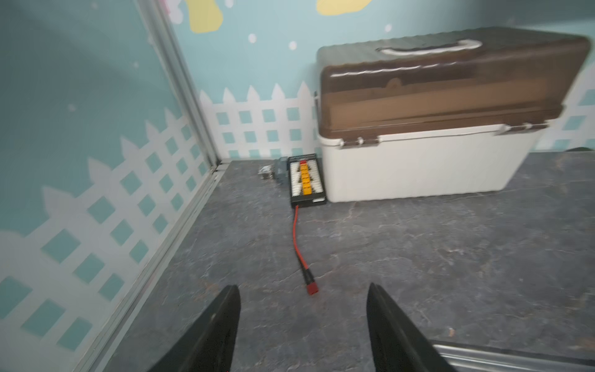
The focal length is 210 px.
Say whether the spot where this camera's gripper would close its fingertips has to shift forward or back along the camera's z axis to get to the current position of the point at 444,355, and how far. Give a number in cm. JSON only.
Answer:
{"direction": "forward", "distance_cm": 11.5}

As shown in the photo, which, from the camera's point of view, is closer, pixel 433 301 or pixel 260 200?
pixel 433 301

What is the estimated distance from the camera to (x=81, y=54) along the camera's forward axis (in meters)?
0.29

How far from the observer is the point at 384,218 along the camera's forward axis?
350 millimetres

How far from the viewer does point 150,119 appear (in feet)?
1.31

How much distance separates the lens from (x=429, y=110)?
0.29m

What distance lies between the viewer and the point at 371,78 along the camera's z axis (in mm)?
258

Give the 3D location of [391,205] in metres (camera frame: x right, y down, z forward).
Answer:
(0.159, 0.042, 0.369)

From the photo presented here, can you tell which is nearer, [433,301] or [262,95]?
[433,301]

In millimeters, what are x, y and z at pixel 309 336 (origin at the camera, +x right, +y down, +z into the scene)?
(9, 166, 235)

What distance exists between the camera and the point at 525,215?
0.33 meters

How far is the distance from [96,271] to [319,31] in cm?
51.9

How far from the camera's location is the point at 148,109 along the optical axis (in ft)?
1.30

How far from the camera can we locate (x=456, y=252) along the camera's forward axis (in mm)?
291

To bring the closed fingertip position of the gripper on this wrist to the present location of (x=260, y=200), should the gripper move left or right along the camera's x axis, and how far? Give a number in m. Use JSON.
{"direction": "left", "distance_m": 0.081}

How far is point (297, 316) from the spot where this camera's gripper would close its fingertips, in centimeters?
18.9

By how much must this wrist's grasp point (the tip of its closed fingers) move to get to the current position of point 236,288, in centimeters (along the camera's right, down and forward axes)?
(-3.0, -0.3, 0.1)

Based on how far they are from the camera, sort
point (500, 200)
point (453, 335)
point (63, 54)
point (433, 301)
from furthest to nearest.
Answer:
point (500, 200) → point (63, 54) → point (433, 301) → point (453, 335)

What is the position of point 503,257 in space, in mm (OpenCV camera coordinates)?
(273, 97, 280)

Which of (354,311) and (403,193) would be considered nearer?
(354,311)

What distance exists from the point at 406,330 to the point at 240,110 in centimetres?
51.3

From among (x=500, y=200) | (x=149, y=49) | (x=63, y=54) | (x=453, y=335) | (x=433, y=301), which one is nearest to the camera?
(x=453, y=335)

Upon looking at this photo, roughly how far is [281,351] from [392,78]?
0.33m

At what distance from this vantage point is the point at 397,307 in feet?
0.26

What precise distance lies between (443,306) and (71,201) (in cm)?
48.4

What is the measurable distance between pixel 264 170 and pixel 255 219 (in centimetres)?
12.1

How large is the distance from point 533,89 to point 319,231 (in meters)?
0.34
